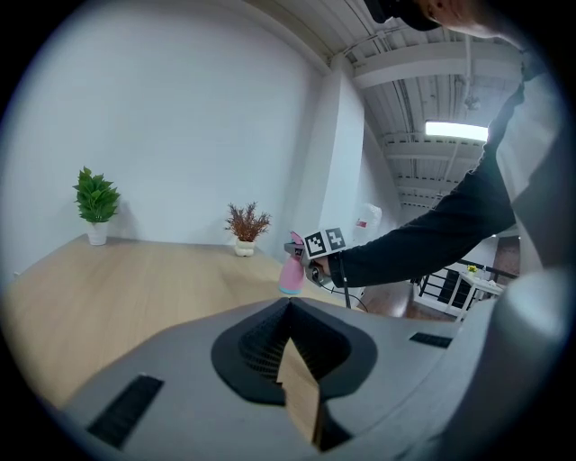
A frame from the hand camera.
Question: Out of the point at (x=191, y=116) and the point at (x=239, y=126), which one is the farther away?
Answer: The point at (x=239, y=126) is the more distant one.

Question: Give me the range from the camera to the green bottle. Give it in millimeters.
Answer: I don't see a green bottle.

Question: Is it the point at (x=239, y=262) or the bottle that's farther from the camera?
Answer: The point at (x=239, y=262).

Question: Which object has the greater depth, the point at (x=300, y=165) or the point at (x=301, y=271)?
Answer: The point at (x=300, y=165) is the more distant one.

